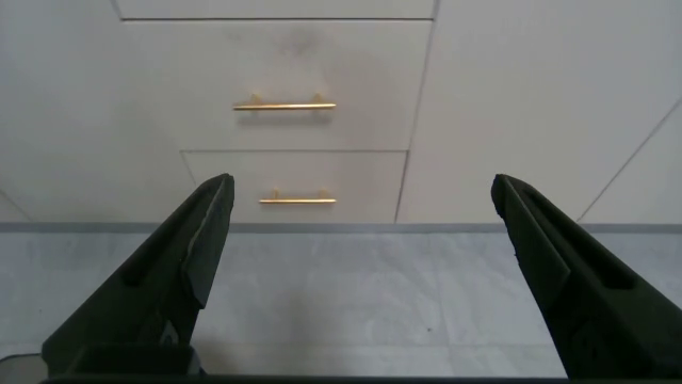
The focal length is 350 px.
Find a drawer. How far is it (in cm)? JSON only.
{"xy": [218, 62], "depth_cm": 49.3}
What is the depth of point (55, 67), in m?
0.498
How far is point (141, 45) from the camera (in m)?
0.473
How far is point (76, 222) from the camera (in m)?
0.835
